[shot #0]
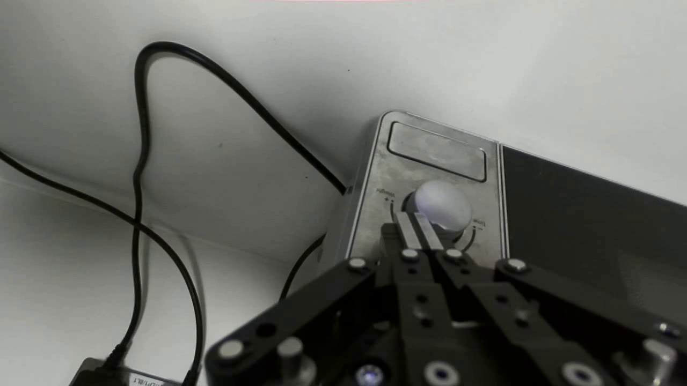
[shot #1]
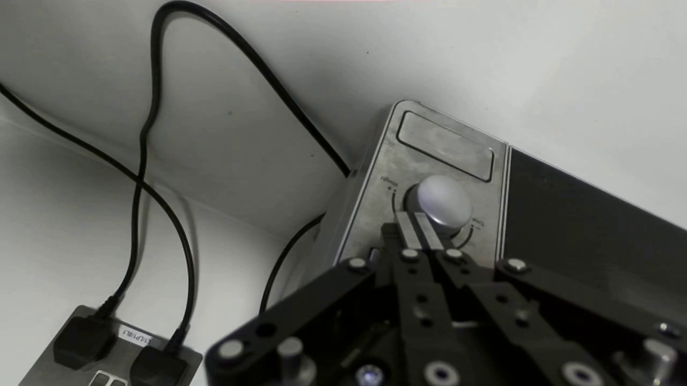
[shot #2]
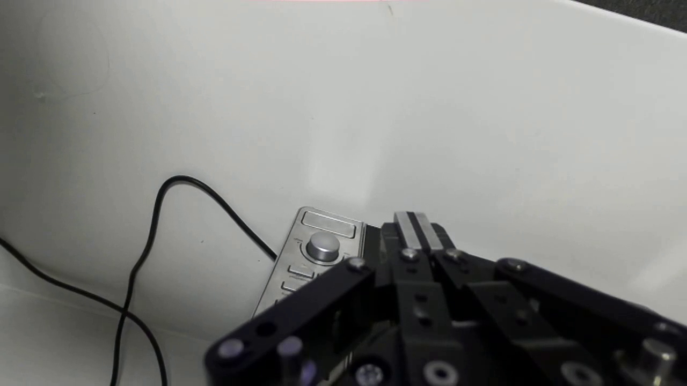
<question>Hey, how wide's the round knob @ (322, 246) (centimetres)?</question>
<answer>3.1 centimeters</answer>
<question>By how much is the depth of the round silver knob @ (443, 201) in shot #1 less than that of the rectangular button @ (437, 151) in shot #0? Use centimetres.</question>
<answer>3.7 centimeters</answer>
